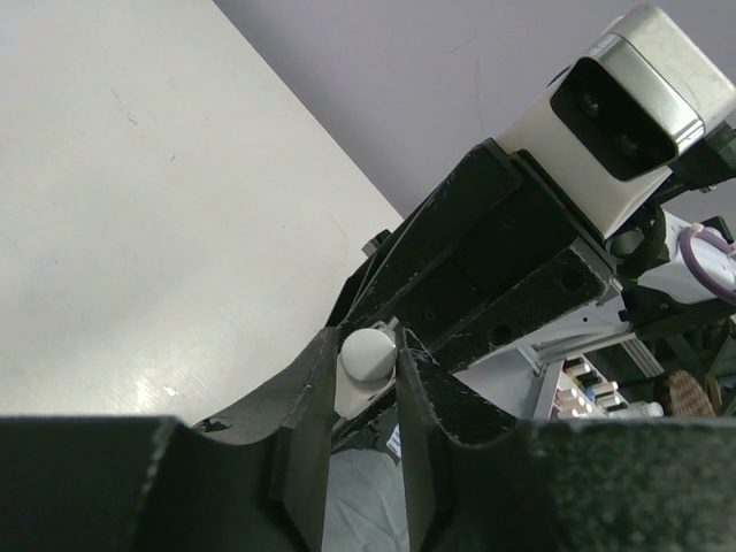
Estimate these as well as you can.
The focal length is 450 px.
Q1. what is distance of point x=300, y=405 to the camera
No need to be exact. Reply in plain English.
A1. 8 cm or so.

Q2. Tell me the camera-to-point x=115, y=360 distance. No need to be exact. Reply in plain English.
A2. Roughly 47 cm from the viewpoint.

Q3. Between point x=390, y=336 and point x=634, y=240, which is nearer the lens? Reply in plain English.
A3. It looks like point x=390, y=336 is nearer.

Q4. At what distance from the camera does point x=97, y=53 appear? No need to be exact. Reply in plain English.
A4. Close to 60 cm.

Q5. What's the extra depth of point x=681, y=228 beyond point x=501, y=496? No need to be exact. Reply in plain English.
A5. 33 cm farther.

